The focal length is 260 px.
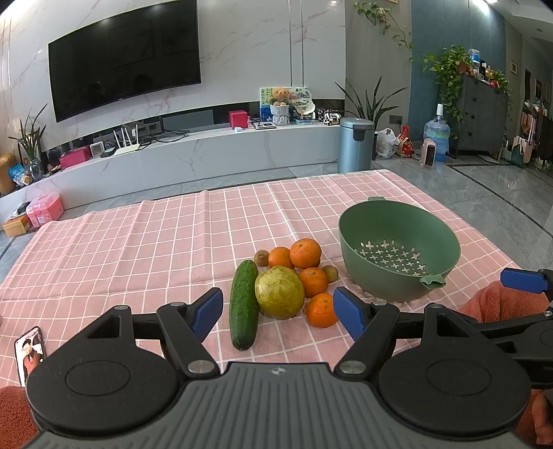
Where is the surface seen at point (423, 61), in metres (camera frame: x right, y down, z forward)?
(1.362, -1.584, 1.742)

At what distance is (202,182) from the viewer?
171.0 centimetres

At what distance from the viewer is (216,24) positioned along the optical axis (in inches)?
53.34

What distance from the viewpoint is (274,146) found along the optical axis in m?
1.762

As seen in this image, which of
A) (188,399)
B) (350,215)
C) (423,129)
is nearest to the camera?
(188,399)

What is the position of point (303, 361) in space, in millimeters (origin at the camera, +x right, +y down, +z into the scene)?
(29, 152, 272)

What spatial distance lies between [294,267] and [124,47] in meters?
1.883

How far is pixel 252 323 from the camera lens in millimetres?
288

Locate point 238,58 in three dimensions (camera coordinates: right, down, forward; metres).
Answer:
(-0.290, -1.244, 1.555)

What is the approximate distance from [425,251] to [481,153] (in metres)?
3.171

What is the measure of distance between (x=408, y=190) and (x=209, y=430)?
72.4cm

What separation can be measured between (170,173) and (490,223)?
213.4cm

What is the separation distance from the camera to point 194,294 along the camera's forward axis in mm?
360

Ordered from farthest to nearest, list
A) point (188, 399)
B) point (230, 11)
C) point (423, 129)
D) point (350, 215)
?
point (423, 129), point (230, 11), point (350, 215), point (188, 399)

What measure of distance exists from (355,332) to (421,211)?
1.223 feet

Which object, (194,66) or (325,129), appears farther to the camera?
(325,129)

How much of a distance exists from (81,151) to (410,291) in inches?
84.75

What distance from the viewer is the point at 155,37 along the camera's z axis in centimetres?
122.9

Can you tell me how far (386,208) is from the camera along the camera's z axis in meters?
0.423

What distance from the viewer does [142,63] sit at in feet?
4.291

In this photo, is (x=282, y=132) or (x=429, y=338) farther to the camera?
(x=282, y=132)

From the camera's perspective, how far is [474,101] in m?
1.849

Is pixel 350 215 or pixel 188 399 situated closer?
pixel 188 399
